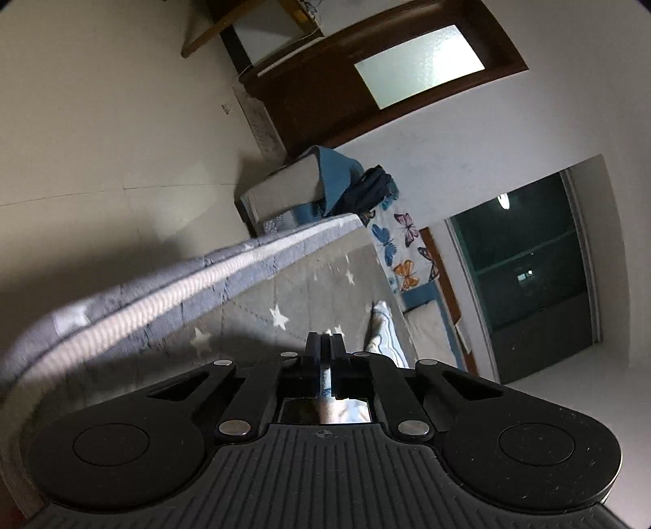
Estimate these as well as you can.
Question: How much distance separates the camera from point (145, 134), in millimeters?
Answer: 1002

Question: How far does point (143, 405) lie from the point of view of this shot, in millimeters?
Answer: 65

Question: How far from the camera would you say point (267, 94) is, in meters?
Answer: 2.194

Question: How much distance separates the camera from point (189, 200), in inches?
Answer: 45.5

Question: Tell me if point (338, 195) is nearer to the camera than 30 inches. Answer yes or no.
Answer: No

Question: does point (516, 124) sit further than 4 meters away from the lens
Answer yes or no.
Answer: No

